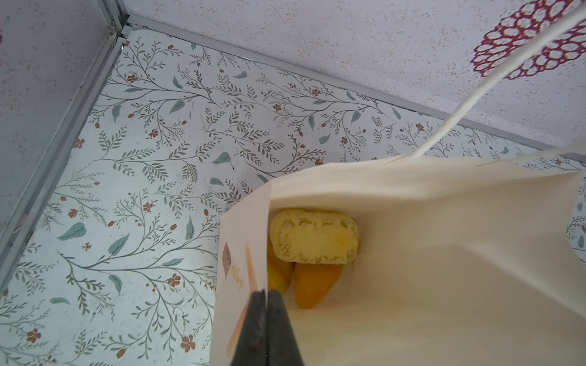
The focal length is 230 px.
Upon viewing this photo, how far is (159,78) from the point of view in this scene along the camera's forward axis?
1.229 feet

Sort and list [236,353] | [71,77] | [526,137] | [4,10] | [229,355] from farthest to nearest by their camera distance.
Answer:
[526,137], [71,77], [4,10], [229,355], [236,353]

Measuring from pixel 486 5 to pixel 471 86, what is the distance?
175 millimetres

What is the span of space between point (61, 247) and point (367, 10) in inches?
22.54

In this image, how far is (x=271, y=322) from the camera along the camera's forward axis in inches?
3.01

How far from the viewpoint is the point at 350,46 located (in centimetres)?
45.4

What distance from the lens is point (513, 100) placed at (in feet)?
1.815

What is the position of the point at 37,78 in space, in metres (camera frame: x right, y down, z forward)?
(-0.383, -0.146, 0.291)

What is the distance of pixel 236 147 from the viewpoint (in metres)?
0.384

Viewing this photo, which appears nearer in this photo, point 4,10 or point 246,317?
point 246,317

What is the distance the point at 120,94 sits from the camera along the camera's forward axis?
34.7cm

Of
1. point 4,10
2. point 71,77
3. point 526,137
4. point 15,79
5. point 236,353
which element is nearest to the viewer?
point 236,353

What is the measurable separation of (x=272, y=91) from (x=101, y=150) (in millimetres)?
303

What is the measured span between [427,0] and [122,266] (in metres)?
0.588

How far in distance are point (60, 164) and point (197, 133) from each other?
0.662 feet

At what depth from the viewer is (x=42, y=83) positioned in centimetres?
30.0

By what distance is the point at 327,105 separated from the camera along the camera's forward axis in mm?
465

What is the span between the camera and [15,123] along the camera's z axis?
0.274 m

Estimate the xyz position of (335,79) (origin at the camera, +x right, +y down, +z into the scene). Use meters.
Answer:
(0.087, -0.208, 0.495)

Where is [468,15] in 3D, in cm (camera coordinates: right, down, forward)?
(28.0, -25.5, 39.5)

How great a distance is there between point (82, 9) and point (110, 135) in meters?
0.227

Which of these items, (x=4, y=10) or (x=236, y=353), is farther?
(x=4, y=10)
